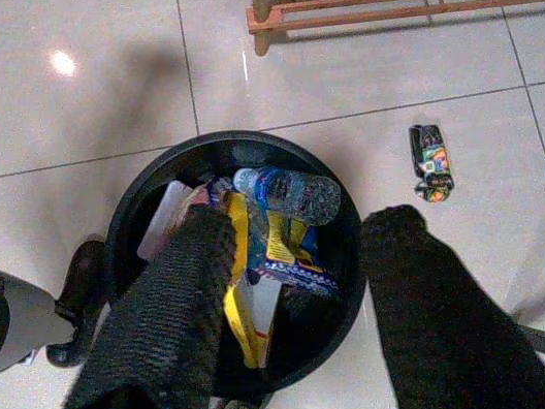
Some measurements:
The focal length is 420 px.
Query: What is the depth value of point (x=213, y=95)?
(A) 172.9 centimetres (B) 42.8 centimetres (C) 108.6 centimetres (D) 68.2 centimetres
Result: D
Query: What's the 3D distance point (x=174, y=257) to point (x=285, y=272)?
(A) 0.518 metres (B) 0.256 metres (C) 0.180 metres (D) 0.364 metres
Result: D
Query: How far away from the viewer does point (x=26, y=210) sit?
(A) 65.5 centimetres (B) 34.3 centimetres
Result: A
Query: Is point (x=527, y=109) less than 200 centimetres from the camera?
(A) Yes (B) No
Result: A
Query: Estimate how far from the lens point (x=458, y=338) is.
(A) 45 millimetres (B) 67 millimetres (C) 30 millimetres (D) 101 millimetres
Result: B
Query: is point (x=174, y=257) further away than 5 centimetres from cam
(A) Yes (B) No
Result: A
